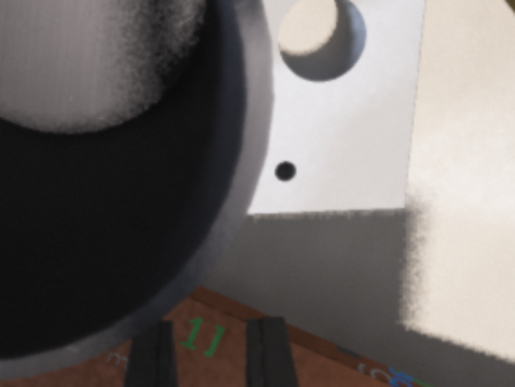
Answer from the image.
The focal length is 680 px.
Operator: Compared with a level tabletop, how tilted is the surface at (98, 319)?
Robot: 90°
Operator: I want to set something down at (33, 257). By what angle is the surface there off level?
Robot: 90°
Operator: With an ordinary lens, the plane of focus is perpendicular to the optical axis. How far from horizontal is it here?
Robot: 25°
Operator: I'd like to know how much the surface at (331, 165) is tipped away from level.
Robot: 0°
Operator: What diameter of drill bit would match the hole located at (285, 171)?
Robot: 5 mm
